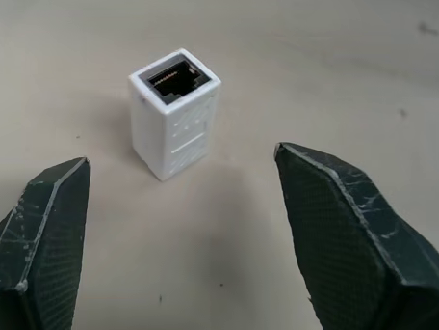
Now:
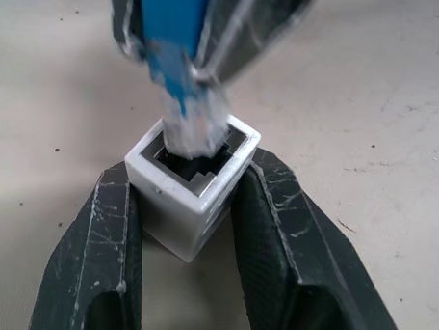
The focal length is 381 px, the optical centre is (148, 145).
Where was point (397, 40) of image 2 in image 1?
out of view
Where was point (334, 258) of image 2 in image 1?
on the gripper
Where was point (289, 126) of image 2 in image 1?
out of view
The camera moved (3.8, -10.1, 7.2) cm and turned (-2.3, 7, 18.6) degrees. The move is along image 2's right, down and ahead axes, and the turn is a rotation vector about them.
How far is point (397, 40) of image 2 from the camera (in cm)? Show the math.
Match in image 1: out of view, so can't triangulate
Depth ~ 11.4 cm
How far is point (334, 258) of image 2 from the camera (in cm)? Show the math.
Match in image 1: it moves with the camera, so can't triangulate
Depth ~ 6.0 cm
